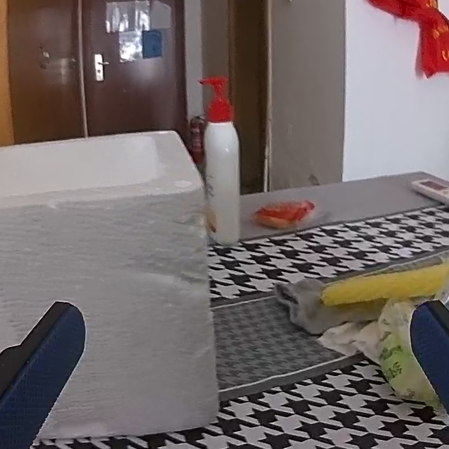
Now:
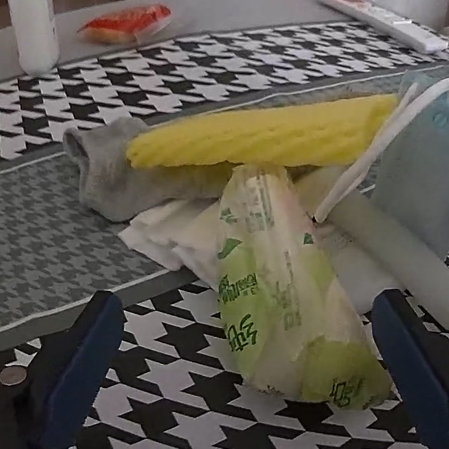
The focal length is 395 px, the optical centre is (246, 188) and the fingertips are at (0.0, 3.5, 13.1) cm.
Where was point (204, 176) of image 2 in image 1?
[365, 308]
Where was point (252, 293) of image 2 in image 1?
[399, 352]
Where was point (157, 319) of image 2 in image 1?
[344, 377]
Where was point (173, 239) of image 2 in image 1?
[352, 339]
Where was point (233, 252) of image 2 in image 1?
[388, 336]
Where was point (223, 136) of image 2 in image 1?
[372, 288]
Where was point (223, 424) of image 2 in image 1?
[383, 420]
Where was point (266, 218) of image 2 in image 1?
[404, 319]
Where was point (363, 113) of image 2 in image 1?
[447, 269]
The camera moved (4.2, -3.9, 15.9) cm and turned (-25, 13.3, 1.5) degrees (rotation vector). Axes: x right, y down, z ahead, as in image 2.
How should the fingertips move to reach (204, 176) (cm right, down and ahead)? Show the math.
In image 1: (365, 308)
Lens distortion: too large to triangulate
Depth ≈ 17.8 cm
Right of the camera = (x - centre x) * depth / focal length = (204 - 246) * 17.8 / 395 = -1.9 cm
Down from the camera = (y - centre y) * depth / focal length = (176 - 188) * 17.8 / 395 = -0.5 cm
From the fingertips = (right, down, depth) - fingertips = (-1.9, -0.5, 17.8) - (0.0, 3.5, 13.1) = (-1.9, -4.0, 4.7) cm
Between the fingers? no
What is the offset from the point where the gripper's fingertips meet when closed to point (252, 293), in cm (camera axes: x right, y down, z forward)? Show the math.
In image 1: (399, 352)
Lens distortion: too large to triangulate
Depth ≈ 12.2 cm
Right of the camera = (x - centre x) * depth / focal length = (252 - 246) * 12.2 / 395 = 0.2 cm
Down from the camera = (y - centre y) * depth / focal length = (293 - 188) * 12.2 / 395 = 3.2 cm
From the fingertips = (right, down, depth) - fingertips = (0.2, 3.2, 12.2) - (0.0, 3.5, 13.1) = (0.2, -0.3, -0.9) cm
Between the fingers? yes
